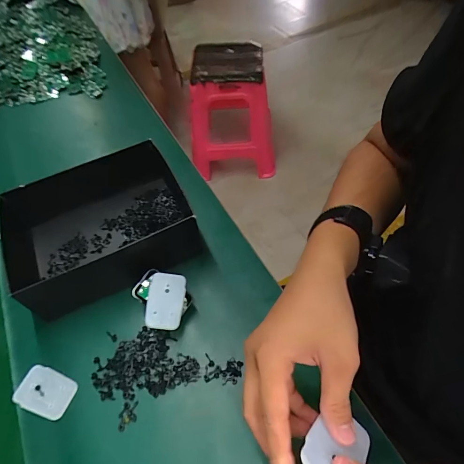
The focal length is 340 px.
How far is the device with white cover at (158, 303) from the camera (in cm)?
43.6
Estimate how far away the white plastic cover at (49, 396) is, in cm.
40.0
